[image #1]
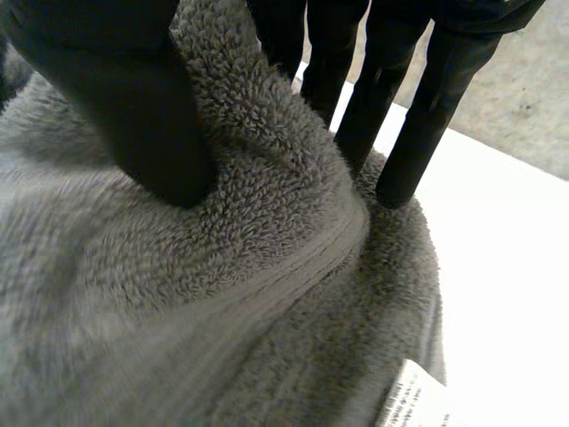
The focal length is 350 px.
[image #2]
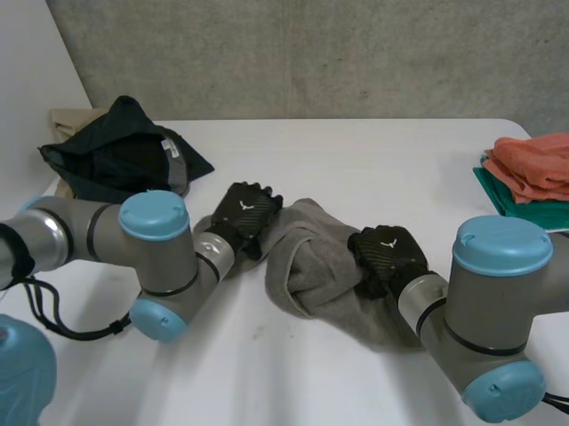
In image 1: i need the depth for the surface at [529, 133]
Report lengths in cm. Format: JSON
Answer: {"answer_cm": 56.4}
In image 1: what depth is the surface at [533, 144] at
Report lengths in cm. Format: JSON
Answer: {"answer_cm": 56.4}
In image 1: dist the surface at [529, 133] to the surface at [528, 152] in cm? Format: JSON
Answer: {"answer_cm": 3.0}
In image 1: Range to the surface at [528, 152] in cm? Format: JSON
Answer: {"answer_cm": 57.1}
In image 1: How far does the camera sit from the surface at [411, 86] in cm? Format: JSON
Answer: {"answer_cm": 63.8}
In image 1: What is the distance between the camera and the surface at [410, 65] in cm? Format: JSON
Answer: {"answer_cm": 63.0}
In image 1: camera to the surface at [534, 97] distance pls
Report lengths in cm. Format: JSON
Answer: {"answer_cm": 54.6}
